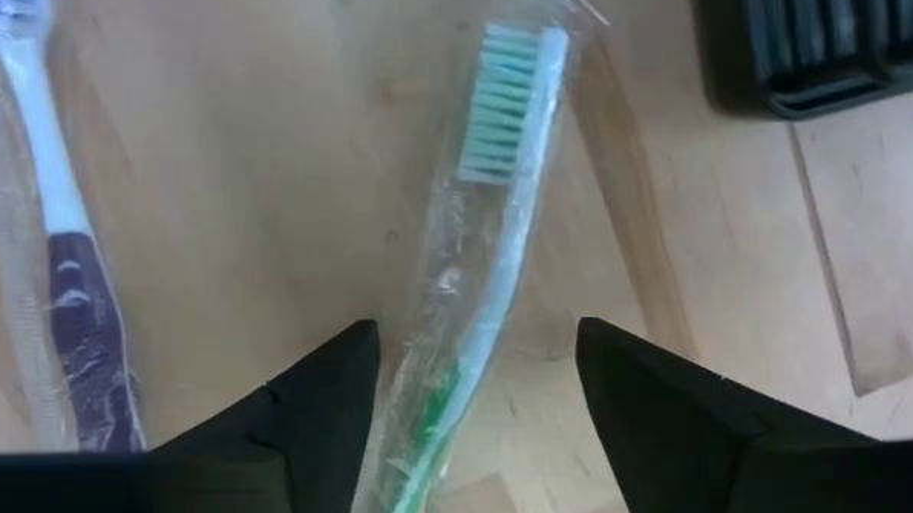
Estimate the distance between the camera and the green toothbrush at <503, 271>. I need it in cm. Answer: 10.0 cm
Estimate the distance between the camera and the purple-handled brush at <75, 296>. I need it in cm. Answer: 10.1 cm
How far must I translate sideways so my jaws align with the purple-handled brush at <75, 296> in cm? Answer: left 8.5 cm
